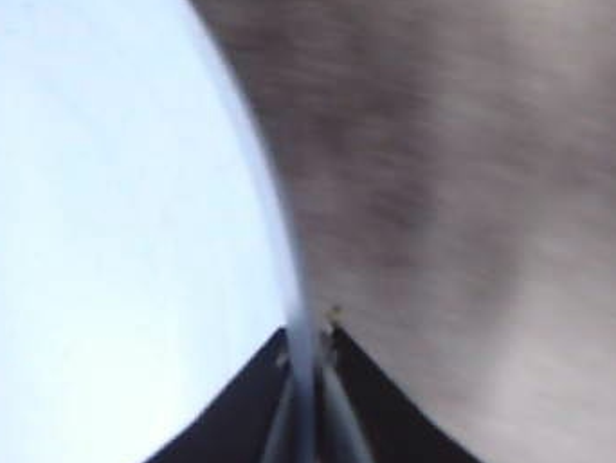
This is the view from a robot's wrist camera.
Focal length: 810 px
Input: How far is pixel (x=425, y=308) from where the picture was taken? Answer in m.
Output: 0.171
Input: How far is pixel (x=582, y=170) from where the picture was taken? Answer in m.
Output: 0.151
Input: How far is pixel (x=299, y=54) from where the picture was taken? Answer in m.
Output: 0.175
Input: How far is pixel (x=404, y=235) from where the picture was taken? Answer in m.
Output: 0.171
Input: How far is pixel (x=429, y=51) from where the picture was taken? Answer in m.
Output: 0.161
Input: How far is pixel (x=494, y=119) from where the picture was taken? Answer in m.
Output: 0.158
